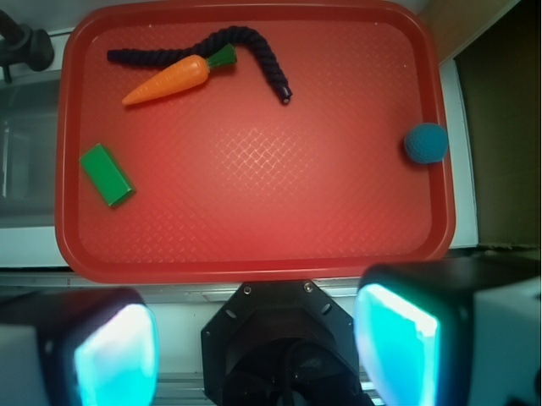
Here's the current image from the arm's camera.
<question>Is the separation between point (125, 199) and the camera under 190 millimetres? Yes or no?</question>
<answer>No.</answer>
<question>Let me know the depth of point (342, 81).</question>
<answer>302 millimetres.</answer>
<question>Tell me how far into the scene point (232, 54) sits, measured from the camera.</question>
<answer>283 millimetres.</answer>
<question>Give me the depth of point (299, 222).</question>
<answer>291 millimetres.</answer>
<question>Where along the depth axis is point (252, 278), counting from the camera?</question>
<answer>274 millimetres.</answer>
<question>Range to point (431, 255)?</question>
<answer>279 millimetres.</answer>
